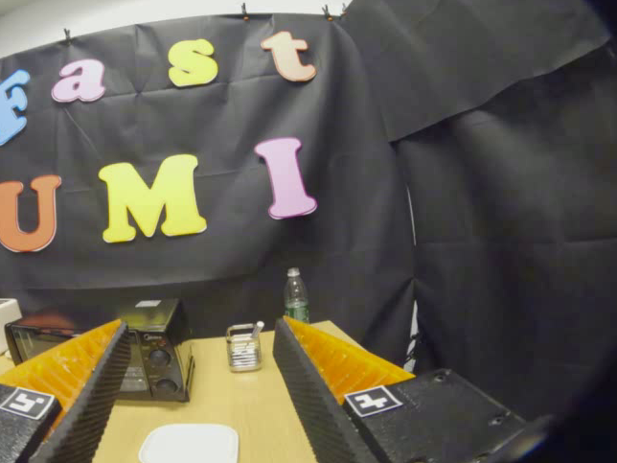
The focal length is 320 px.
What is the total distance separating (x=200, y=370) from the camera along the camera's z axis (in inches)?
25.05

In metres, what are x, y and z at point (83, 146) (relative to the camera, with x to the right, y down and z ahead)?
(-0.786, -0.348, 0.849)

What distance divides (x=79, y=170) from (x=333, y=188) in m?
0.914

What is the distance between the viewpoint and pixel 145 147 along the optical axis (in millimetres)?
939

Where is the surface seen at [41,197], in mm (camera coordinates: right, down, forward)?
(-905, -117, 765)

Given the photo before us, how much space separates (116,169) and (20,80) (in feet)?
2.519

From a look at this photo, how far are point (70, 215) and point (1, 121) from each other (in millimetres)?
638

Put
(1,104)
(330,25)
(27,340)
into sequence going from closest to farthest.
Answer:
(27,340) < (1,104) < (330,25)

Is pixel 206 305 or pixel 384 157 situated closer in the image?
pixel 206 305

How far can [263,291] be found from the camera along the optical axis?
0.998 metres

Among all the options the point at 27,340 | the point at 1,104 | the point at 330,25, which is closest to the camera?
the point at 27,340

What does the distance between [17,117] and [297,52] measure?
1.261 metres

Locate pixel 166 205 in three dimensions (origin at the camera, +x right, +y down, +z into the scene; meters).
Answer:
(-0.466, -0.095, 0.937)

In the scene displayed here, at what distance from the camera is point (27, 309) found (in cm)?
70.9

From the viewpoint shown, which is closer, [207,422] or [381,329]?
[207,422]

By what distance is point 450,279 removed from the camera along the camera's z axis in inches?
38.43

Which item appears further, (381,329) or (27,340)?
(381,329)

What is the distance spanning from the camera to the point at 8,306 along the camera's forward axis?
555 millimetres

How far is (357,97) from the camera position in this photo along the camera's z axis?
1.145 metres

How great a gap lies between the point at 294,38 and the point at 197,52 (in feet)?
1.480

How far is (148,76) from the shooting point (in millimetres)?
955

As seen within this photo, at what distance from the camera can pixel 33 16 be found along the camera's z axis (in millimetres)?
1095

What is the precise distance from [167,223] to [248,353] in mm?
555
